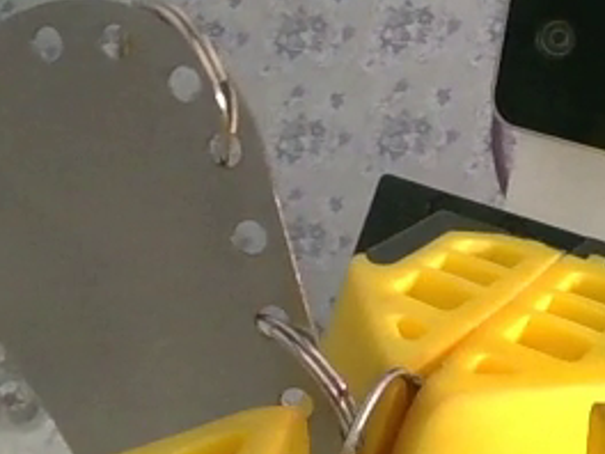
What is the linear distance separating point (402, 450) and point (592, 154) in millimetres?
97

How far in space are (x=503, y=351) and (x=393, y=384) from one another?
0.061 feet

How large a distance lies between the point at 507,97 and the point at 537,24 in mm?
17

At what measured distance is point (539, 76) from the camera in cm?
18.1

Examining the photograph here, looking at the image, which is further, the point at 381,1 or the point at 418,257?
the point at 381,1

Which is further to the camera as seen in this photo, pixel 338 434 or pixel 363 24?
pixel 363 24

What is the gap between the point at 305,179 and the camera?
755mm

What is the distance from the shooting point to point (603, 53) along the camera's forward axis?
0.173 metres

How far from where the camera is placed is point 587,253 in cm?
16.3

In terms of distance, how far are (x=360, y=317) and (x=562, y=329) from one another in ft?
0.099

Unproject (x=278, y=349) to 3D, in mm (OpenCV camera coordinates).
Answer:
(-3, 17, 134)

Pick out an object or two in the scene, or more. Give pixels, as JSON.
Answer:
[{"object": "keyring", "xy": [230, 99]}]

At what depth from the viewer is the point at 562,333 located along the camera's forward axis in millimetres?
132

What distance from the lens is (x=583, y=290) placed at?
6.01 inches

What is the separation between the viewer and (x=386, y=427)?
11.3 cm

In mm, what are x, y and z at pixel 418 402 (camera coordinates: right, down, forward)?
(14, 21, 113)

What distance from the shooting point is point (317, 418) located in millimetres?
129
